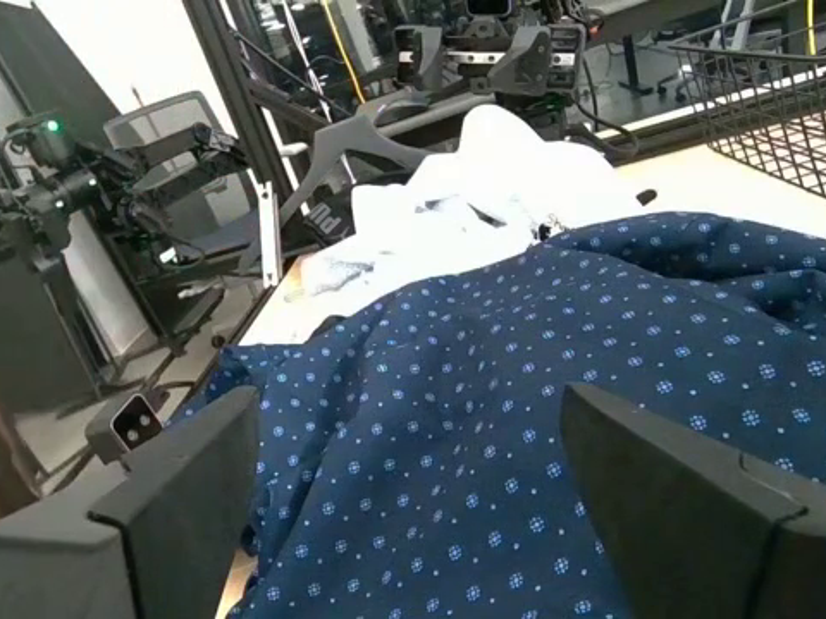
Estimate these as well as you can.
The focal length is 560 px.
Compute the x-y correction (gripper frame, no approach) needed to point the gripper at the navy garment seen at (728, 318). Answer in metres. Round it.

It's 0.13 metres to the right and 0.02 metres down.

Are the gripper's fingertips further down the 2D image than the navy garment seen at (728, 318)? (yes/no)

Yes.

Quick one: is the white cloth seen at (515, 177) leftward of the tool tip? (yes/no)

No

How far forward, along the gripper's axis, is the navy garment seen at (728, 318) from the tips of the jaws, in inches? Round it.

Around 4 inches forward.

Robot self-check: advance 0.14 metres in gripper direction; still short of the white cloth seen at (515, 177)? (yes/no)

Yes

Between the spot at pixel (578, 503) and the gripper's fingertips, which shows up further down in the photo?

In the photo, the spot at pixel (578, 503) appears further down.

